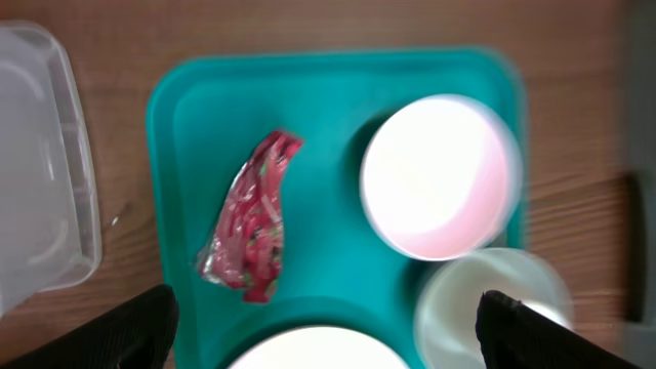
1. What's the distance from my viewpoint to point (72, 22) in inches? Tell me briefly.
9.6 in from the camera.
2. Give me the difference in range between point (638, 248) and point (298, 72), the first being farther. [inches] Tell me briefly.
Looks like 2.1 in.
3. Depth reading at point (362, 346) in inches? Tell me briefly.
Its depth is about 11.5 in.
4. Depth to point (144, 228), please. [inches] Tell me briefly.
Roughly 10.4 in from the viewpoint.
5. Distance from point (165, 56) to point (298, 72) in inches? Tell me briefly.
I'd say 4.0 in.
